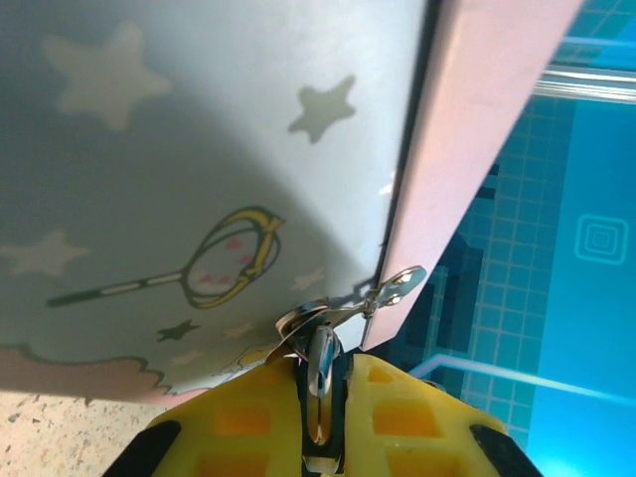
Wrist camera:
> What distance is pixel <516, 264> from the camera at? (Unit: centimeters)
Looks like 64.7 cm.
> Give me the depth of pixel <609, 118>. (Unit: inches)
Around 25.6 in.
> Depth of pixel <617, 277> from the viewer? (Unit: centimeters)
Around 61.7 cm.
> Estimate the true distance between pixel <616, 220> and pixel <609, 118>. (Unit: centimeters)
About 17.5 cm apart.
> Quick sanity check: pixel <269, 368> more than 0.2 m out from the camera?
No
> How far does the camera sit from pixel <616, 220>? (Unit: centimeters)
Looks like 62.9 cm.
